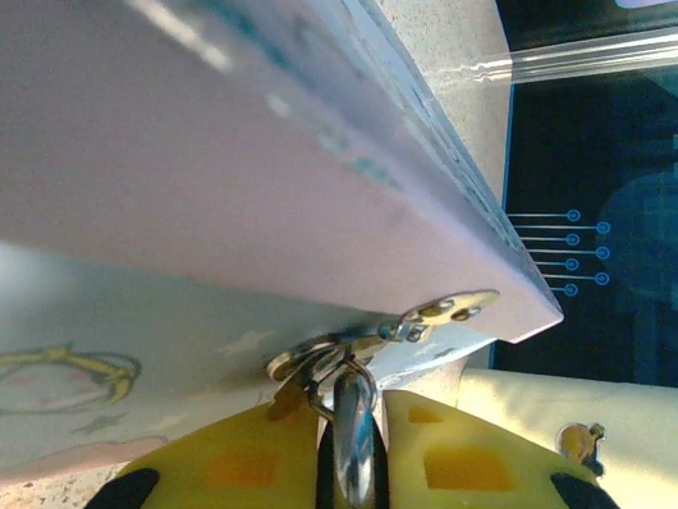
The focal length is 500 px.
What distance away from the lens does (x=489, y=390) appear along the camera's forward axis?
502 millimetres

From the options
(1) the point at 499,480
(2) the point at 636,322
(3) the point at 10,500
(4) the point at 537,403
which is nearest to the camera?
(1) the point at 499,480

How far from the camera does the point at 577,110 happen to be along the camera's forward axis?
2.457 ft

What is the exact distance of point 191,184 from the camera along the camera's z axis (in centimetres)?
3.9

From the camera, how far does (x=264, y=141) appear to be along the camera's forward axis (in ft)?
0.124

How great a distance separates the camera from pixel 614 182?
69.6 cm

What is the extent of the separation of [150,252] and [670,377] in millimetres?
718

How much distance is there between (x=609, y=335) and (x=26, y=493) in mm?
673

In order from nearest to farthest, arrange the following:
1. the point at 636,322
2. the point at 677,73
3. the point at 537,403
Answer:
the point at 537,403, the point at 636,322, the point at 677,73

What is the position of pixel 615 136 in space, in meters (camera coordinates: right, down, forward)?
(0.405, -0.173, 0.713)

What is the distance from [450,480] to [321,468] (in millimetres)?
18

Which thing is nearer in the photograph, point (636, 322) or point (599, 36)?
point (636, 322)

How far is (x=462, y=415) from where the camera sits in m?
0.080

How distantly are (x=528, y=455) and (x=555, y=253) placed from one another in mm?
703

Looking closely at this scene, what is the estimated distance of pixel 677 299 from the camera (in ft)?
2.043

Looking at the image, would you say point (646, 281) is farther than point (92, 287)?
Yes

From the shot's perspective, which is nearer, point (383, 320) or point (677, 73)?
point (383, 320)

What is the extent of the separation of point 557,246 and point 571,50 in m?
0.307

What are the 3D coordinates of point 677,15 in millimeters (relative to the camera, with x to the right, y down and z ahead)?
(466, -328, 660)

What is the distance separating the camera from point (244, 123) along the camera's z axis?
36 millimetres

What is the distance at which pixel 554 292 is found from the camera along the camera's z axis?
0.697m

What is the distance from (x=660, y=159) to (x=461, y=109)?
1.196ft

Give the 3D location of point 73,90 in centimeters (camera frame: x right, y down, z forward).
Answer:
(-1.6, -1.0, 3.0)
